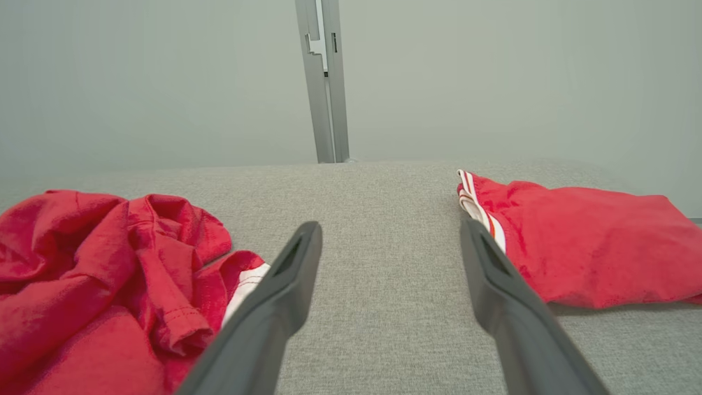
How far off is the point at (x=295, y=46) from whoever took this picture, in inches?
26.7 in from the camera.
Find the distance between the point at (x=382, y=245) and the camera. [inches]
I'd estimate 11.8 in.
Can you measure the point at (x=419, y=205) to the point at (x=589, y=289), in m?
~0.172 m
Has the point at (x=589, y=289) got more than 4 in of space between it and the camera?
yes
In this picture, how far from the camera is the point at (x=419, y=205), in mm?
Roughly 356 mm.
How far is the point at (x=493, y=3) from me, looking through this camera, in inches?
The depth is 24.2 in.
